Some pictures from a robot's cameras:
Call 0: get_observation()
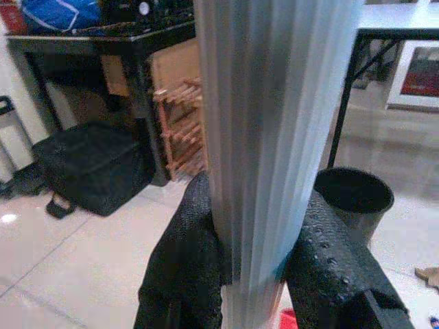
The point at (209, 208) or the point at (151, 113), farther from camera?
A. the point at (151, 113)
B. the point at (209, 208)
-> A.
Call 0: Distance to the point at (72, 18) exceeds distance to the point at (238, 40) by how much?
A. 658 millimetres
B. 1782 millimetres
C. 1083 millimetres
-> C.
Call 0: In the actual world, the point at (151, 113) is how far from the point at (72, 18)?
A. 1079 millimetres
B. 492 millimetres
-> B.
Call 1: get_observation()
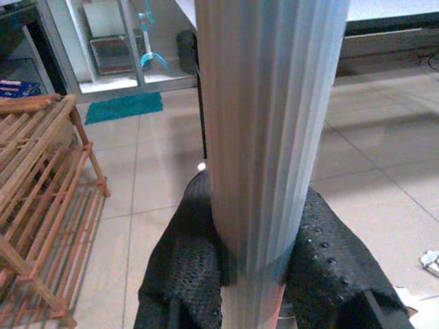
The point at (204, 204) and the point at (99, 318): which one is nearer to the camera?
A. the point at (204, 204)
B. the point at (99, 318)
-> A.
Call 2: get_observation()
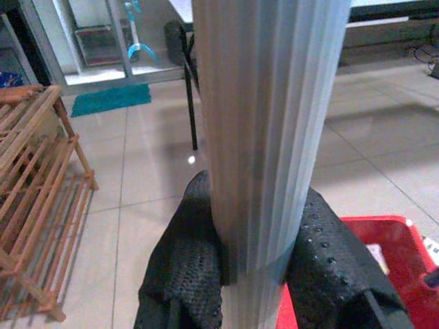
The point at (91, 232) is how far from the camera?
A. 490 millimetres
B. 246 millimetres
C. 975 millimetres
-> C.
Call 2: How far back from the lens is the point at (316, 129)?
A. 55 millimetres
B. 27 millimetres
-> A.
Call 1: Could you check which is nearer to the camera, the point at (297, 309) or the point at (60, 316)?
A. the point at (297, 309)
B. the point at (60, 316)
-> A.
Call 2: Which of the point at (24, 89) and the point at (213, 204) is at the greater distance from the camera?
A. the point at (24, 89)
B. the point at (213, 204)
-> A.
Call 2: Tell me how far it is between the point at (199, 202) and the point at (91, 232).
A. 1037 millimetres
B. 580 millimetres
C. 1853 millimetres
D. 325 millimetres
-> A.
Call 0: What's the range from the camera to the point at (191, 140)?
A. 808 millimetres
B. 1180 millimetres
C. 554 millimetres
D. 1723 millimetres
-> B.
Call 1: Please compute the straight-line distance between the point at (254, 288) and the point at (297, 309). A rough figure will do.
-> 14 millimetres
